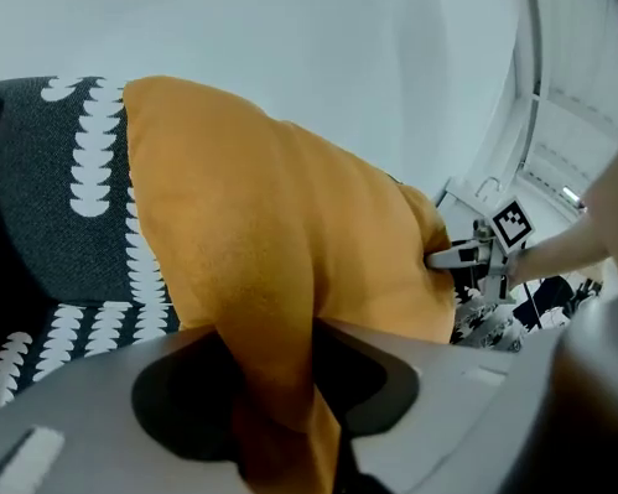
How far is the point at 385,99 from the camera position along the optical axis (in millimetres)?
408

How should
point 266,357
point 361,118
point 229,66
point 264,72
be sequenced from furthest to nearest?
point 361,118
point 264,72
point 229,66
point 266,357

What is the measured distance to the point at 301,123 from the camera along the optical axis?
0.351 meters

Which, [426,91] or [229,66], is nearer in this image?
[229,66]

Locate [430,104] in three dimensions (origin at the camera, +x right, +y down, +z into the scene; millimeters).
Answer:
(432, -472, 492)

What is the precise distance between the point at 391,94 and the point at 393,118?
6.8 centimetres

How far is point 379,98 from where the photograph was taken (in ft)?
1.304

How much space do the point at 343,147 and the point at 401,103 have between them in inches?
9.73

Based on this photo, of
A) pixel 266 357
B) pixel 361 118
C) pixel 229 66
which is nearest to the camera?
pixel 266 357

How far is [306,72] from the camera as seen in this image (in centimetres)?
28.4

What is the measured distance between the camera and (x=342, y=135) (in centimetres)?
41.9

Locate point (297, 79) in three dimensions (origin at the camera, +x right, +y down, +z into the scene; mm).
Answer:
(-12, -327, 287)

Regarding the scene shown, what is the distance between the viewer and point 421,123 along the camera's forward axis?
52.6 cm

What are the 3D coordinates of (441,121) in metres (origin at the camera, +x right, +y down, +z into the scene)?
(0.532, -0.470, 0.574)

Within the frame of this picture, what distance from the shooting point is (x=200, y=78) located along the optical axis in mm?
207

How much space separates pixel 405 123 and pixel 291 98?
1.299 ft

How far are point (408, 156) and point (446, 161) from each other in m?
0.368

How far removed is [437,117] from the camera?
1.799 feet

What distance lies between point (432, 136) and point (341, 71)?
50.3 centimetres

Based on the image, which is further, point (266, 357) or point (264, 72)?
point (264, 72)

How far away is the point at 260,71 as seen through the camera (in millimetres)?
247

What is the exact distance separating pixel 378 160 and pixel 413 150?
187mm

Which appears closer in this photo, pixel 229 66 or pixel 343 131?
pixel 229 66
